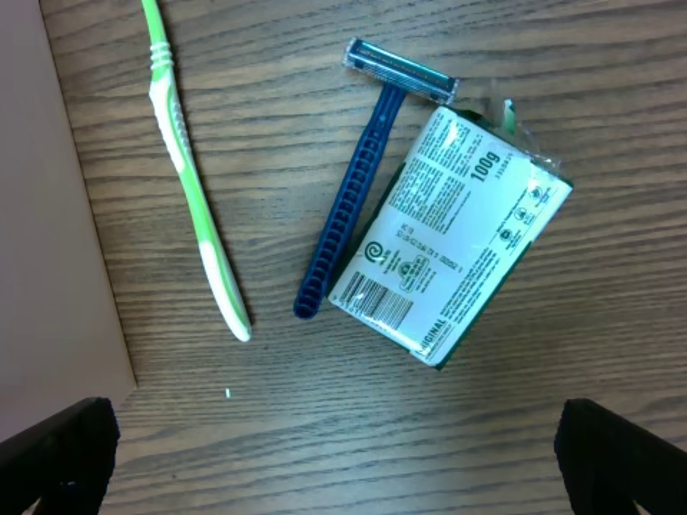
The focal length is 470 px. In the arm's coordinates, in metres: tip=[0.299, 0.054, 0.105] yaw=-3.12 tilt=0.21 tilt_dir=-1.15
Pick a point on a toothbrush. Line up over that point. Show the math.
Toothbrush: pixel (163, 87)
Where the gripper would land: (349, 292)
Gap right in the image ≈ -0.077 m
Gap up in the image ≈ 0.078 m
Image right, in the arm's axes = (cos(yaw), sin(yaw)) = (cos(-3.12), sin(-3.12)) = (-1.000, -0.022)
Image up, in the arm's axes = (-sin(yaw), cos(yaw)) = (0.022, -1.000)
Move = gap right × image right + gap up × image up = -0.077 × (-1.000, -0.022) + 0.078 × (0.022, -1.000) = (0.079, -0.076) m
Target = tip + move = (0.299, 0.054) + (0.079, -0.076) = (0.378, -0.022) m
Length of the move = √(0.079² + (-0.076)²) = 0.110 m
Lined up to begin with (within 0.02 m)? 0.110 ≥ 0.02, so no
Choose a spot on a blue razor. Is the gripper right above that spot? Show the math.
Blue razor: pixel (405, 76)
Where the gripper would land: (349, 292)
Gap right in the image ≈ 0.019 m
Gap up in the image ≈ 0.081 m
Image right, in the arm's axes = (cos(yaw), sin(yaw)) = (cos(-3.12), sin(-3.12)) = (-1.000, -0.022)
Image up, in the arm's axes = (-sin(yaw), cos(yaw)) = (0.022, -1.000)
Move = gap right × image right + gap up × image up = 0.019 × (-1.000, -0.022) + 0.081 × (0.022, -1.000) = (-0.017, -0.081) m
Target = tip + move = (0.299, 0.054) + (-0.017, -0.081) = (0.282, -0.027) m
Length of the move = √((-0.017)² + (-0.081)²) = 0.083 m
Lined up (within 0.02 m)? 0.083 ≥ 0.02, so no
